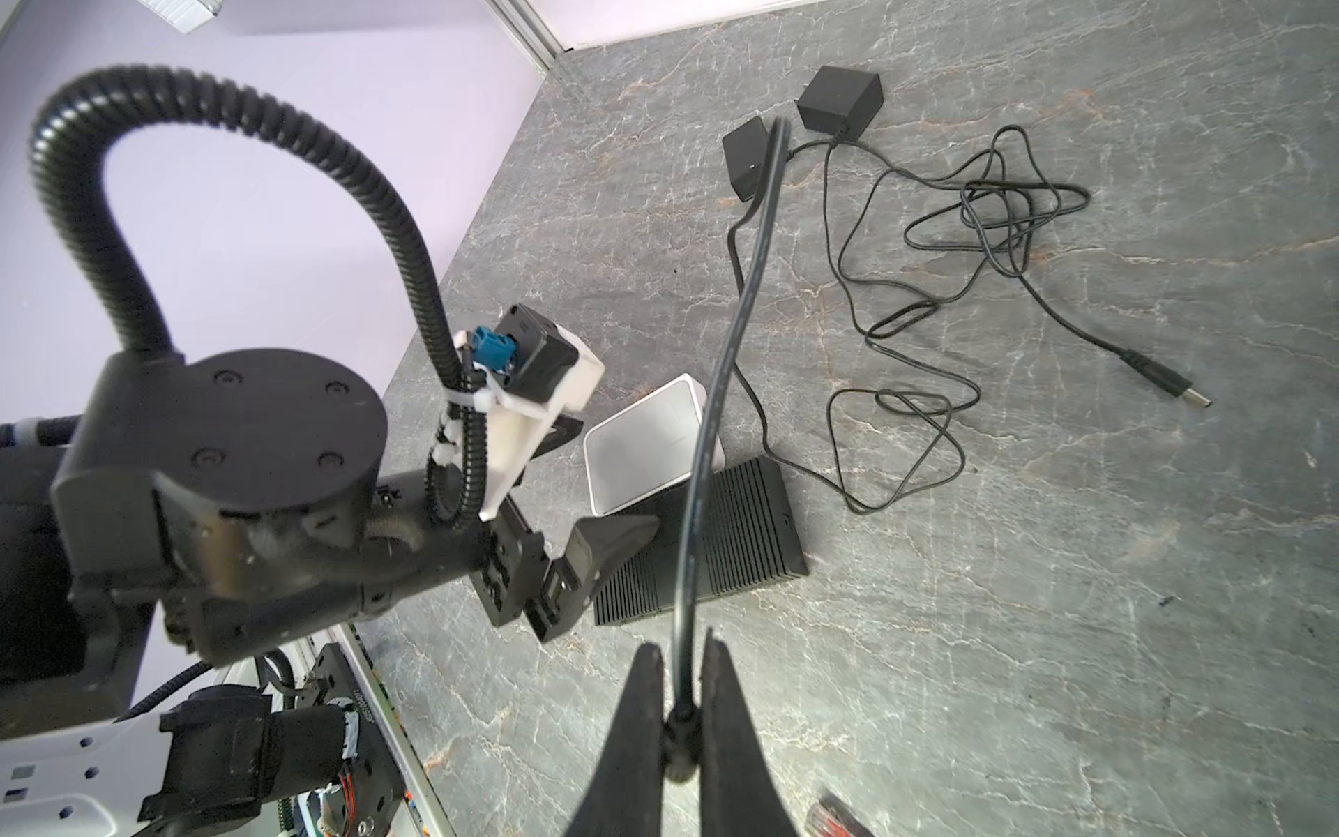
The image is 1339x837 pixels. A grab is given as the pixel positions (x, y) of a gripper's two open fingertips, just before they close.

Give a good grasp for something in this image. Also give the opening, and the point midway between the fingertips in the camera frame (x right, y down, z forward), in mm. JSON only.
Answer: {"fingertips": [[1064, 368], [1114, 324]], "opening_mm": 29, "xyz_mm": [205, -26, 234]}

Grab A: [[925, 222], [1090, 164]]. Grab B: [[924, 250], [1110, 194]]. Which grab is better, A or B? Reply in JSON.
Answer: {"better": "B", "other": "slips"}

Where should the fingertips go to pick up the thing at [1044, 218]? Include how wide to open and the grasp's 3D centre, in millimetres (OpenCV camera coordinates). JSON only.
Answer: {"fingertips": [[940, 232], [1087, 213]], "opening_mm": 69, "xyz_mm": [191, -96, 271]}

